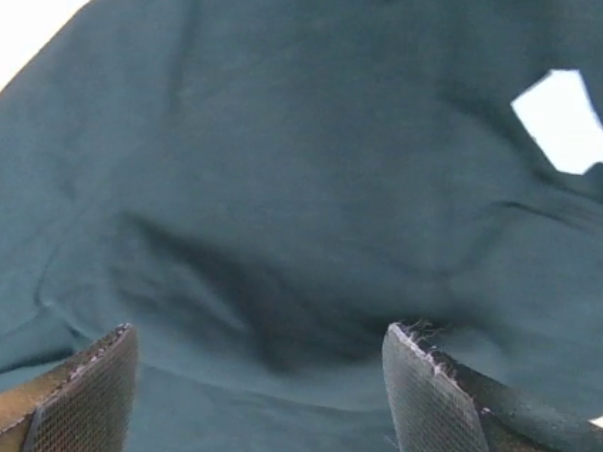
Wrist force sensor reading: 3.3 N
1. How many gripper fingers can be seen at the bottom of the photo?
There are two gripper fingers.
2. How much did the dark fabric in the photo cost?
I can't tell the fabric's price from a photo.
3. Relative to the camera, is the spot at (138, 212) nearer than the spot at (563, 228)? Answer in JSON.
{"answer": false}
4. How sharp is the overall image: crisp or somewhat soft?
Somewhat soft
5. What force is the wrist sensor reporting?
3.3 N
